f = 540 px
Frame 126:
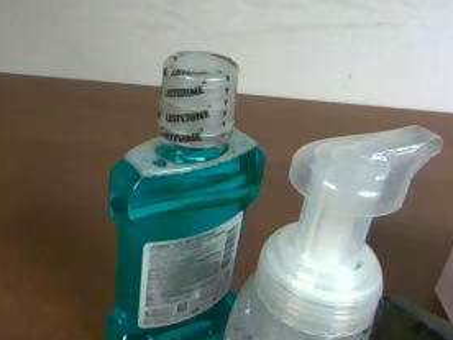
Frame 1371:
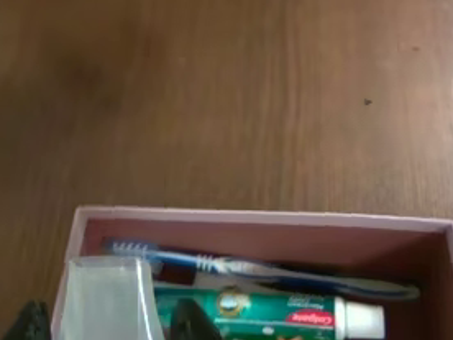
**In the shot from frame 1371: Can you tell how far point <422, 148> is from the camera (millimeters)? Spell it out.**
three hundred ninety-four millimetres

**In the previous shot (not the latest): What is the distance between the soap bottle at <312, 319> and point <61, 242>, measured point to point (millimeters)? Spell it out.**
two hundred thirty-eight millimetres

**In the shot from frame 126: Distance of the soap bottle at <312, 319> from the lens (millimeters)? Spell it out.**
one hundred eighty-five millimetres

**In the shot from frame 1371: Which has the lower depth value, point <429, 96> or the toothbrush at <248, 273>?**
the toothbrush at <248, 273>

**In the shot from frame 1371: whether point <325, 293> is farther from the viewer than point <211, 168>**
no

